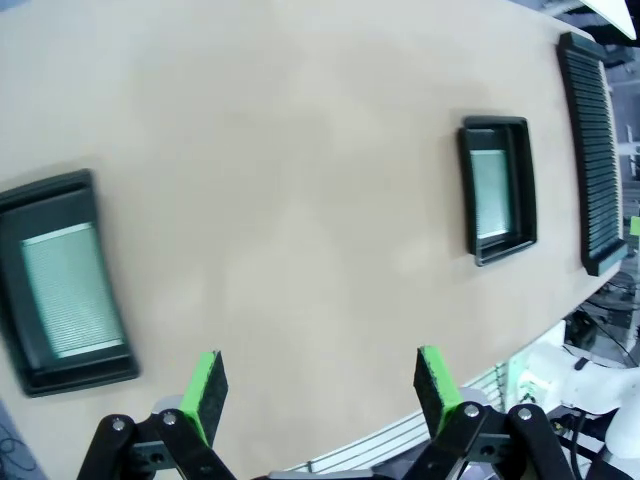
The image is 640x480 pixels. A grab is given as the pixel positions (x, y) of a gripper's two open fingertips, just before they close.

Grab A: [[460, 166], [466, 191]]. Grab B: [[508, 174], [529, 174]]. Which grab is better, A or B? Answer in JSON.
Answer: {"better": "B", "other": "too_narrow"}

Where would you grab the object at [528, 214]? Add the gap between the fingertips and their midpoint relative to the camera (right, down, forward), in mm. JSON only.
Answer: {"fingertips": [[452, 203], [478, 198]], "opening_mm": 50, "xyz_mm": [185, -57, 435]}

